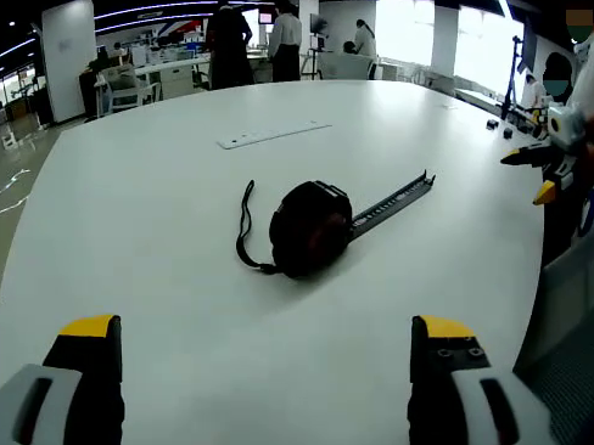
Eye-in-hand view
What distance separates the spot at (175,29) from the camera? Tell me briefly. Around 463.7 cm.
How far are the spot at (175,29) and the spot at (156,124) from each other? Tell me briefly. Close to 666.9 cm.
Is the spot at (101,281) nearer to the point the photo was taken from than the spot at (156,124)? yes
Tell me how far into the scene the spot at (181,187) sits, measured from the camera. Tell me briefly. Roughly 36.8 cm from the viewpoint.
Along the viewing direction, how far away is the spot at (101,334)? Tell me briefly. The depth is 7.3 cm.
